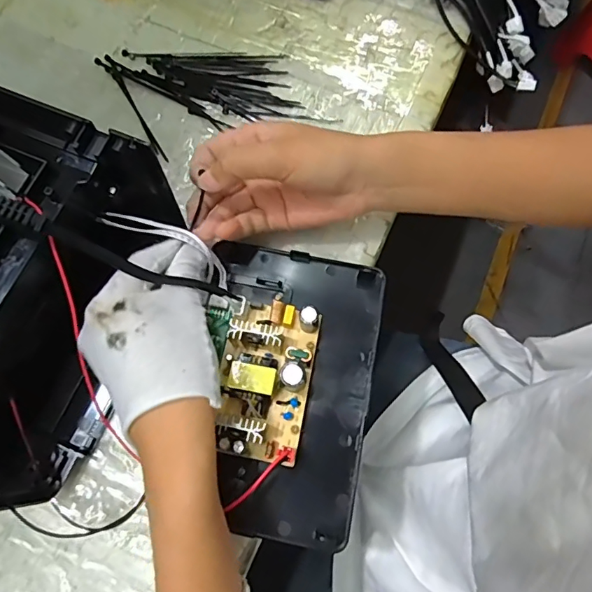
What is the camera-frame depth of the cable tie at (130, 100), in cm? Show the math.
Edge pixels: (111, 66), (165, 161)
Real size across the view ≈ 9.1 cm
Size in pixels = √((165 − 111)² + (161 − 66)²) = 109 px
Focal length ≈ 490 px
Distance from the camera = focal length × real size ÷ size in pixels = 490 × 9.1 ÷ 109 = 40.9 cm
